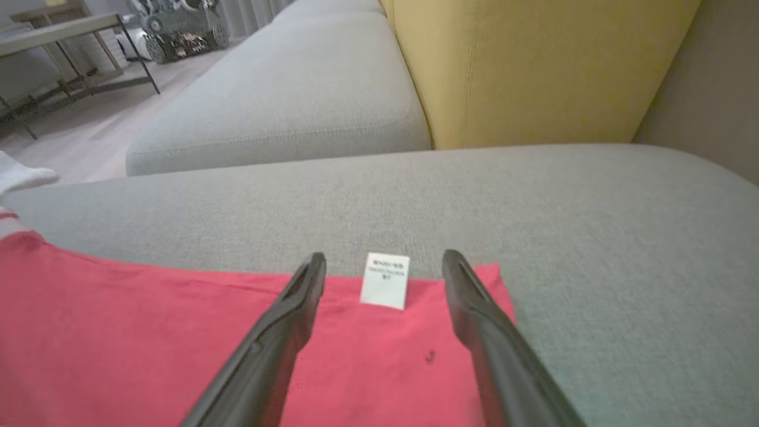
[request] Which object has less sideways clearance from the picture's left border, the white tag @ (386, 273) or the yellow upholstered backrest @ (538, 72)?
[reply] The white tag.
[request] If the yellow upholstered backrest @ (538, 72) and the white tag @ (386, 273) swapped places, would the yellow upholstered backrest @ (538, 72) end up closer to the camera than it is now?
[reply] Yes.
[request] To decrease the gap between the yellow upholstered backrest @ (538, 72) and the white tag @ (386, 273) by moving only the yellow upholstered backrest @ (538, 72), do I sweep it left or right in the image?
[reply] Left.
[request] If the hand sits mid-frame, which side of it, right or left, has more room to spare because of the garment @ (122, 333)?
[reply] Right.
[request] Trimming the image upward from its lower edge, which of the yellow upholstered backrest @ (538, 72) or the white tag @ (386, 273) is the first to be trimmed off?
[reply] The white tag.
